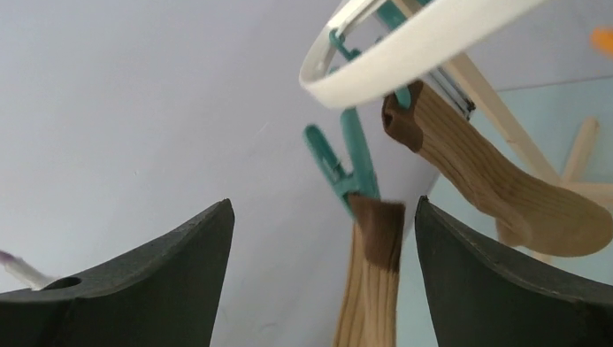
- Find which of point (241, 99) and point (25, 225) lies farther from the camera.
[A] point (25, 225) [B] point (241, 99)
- [B]
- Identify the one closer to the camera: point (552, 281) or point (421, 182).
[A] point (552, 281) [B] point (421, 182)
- [A]
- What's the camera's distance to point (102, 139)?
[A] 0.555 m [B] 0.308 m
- [A]
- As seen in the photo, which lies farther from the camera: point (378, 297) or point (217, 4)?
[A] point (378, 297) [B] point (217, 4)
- [B]
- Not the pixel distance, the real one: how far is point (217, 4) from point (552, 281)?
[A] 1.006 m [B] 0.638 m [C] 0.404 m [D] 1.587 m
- [B]
